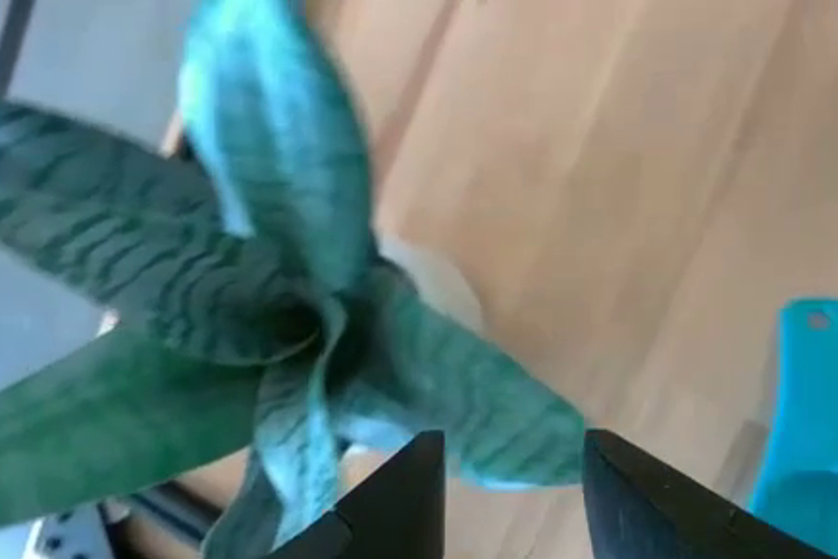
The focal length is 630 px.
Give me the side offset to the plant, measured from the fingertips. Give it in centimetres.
7.1 cm left
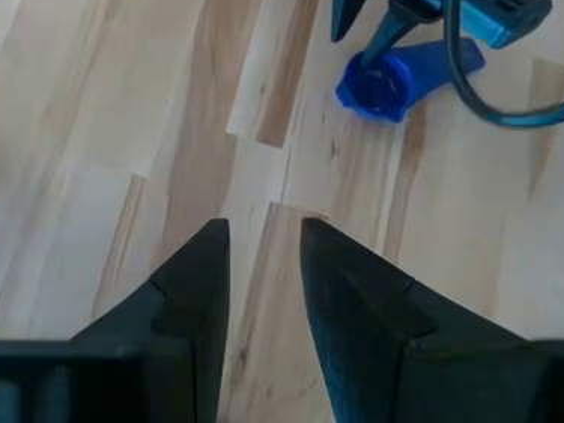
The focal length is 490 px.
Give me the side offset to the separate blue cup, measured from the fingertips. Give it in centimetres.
11.1 cm right
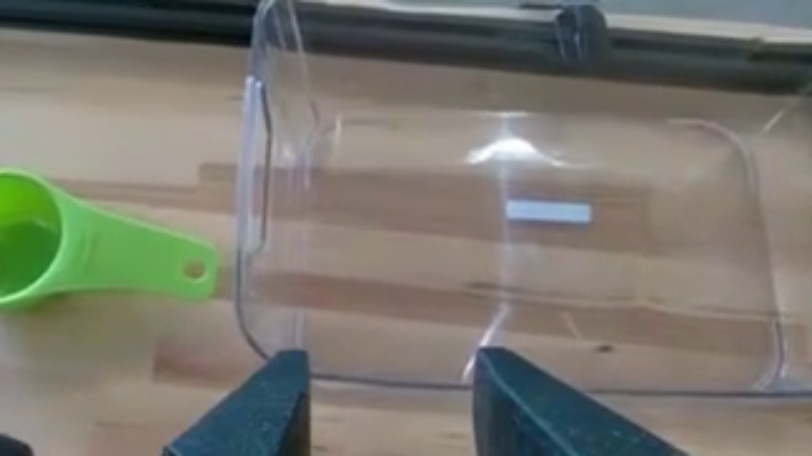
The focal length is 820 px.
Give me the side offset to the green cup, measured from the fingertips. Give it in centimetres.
16.2 cm left
